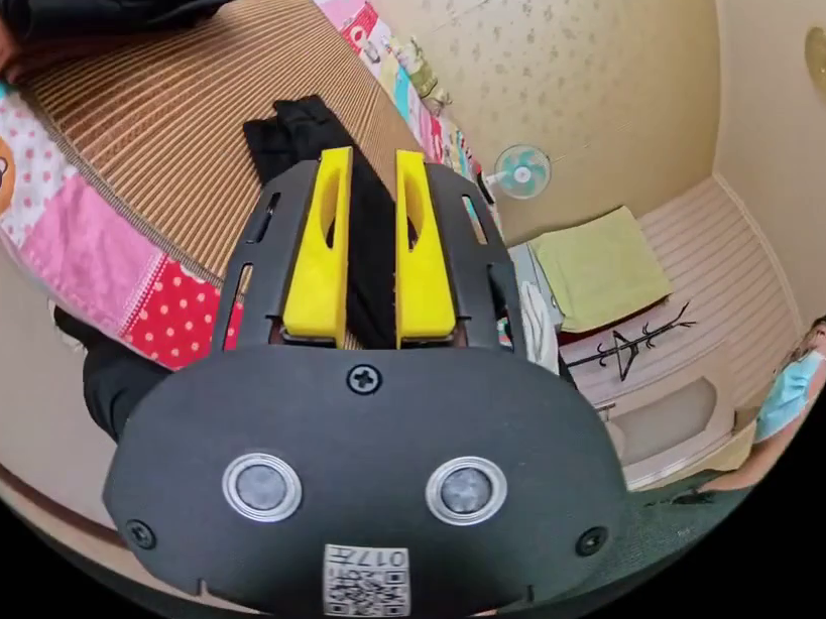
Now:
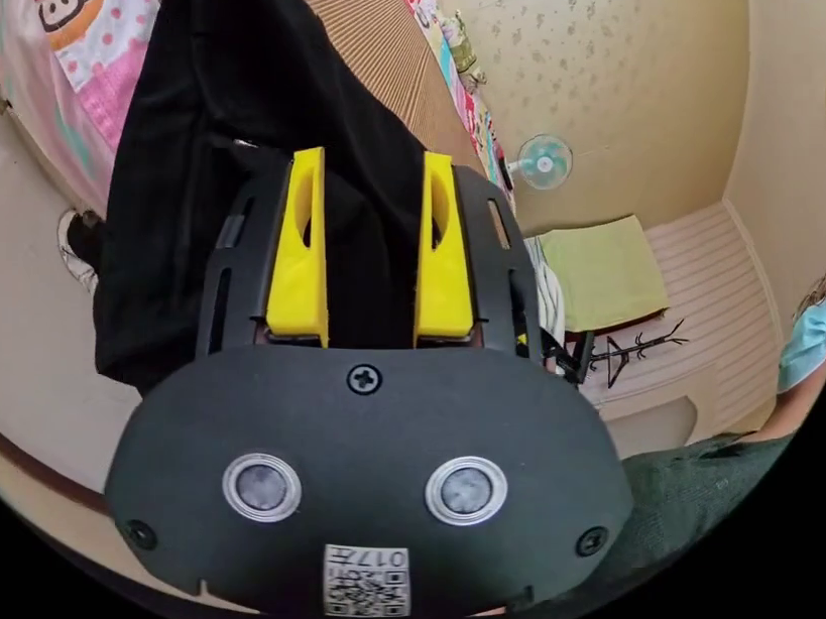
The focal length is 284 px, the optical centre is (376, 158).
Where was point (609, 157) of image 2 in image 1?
[588, 155]
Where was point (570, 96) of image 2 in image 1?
[538, 102]
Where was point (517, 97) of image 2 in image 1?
[485, 112]
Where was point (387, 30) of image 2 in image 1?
[326, 84]
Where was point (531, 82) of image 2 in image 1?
[496, 95]
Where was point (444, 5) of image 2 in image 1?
[398, 32]
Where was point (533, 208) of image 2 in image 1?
[517, 217]
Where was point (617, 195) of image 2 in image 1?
[602, 190]
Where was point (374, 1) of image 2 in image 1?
[309, 56]
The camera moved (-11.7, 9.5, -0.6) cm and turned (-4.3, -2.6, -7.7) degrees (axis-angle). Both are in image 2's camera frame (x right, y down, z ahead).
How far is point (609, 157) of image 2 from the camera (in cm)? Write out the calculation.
Match in image 1: (588, 155)
Lens distortion: too large to triangulate
Estimated depth ≈ 215.6 cm
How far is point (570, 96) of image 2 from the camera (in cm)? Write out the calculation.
Match in image 1: (538, 102)
Lens distortion: too large to triangulate
Estimated depth ≈ 197.2 cm
